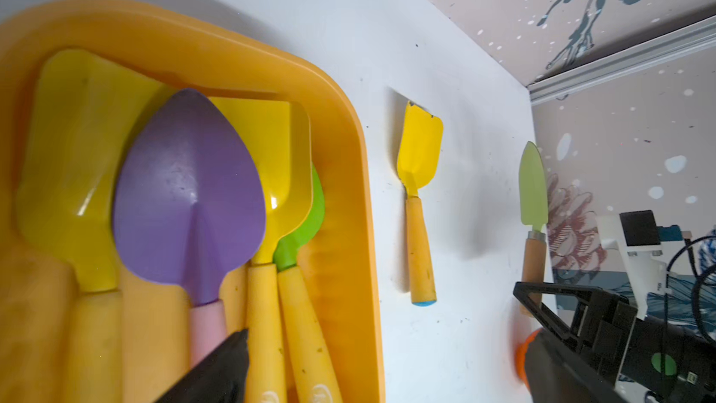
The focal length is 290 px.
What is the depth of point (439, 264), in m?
0.348
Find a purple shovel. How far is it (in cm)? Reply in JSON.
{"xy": [188, 208], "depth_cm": 16.1}
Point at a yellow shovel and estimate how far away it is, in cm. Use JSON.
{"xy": [420, 147], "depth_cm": 33.4}
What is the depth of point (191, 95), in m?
0.157
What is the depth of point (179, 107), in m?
0.153
